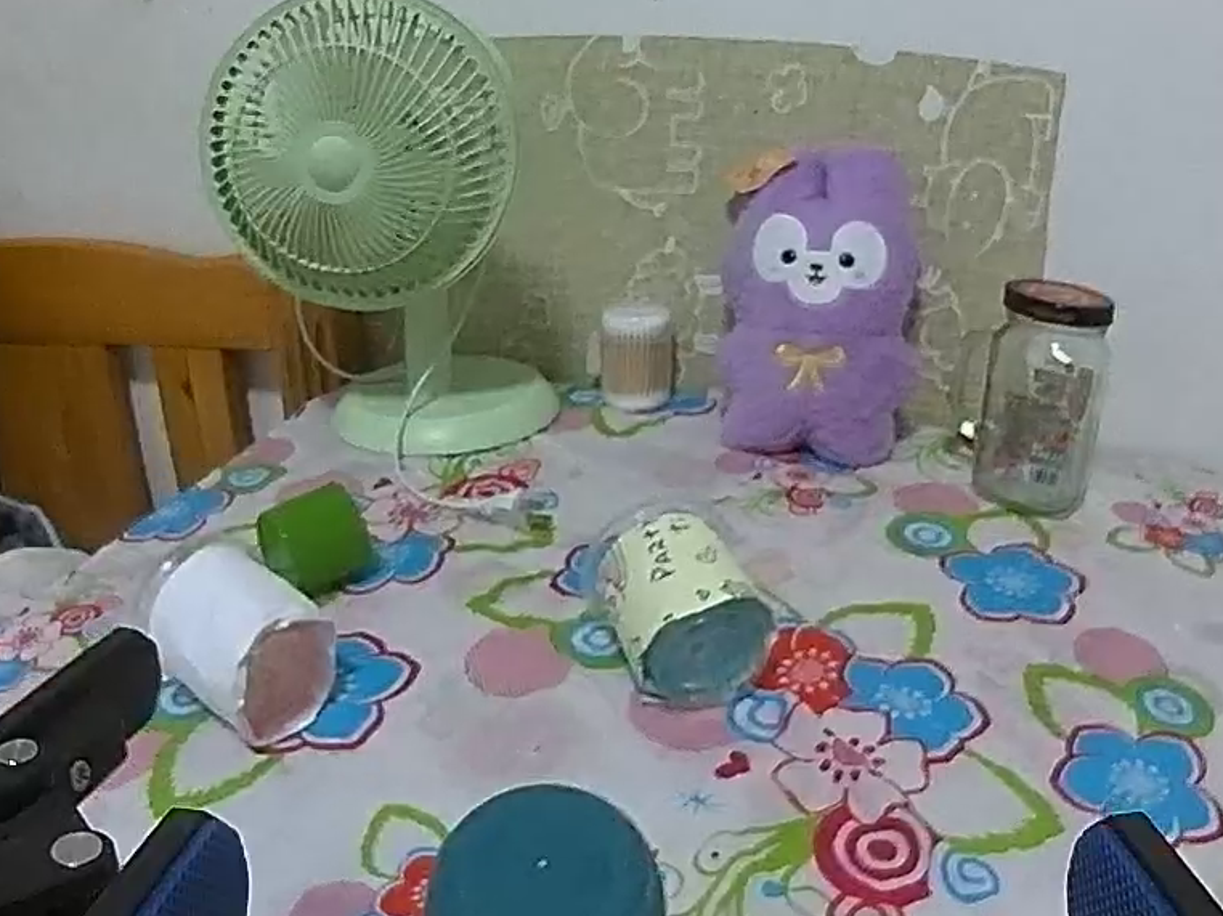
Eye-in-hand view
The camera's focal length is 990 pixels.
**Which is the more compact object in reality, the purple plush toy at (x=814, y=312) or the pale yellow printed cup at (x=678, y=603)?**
the pale yellow printed cup

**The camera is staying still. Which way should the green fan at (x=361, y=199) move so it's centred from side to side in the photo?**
right

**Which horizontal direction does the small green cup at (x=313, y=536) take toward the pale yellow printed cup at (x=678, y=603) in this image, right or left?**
right

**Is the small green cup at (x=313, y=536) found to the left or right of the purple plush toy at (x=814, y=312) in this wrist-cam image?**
left

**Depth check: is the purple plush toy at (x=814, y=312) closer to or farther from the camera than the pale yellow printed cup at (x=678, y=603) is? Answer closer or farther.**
farther

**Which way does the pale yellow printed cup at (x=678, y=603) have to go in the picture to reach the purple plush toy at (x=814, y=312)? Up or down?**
up

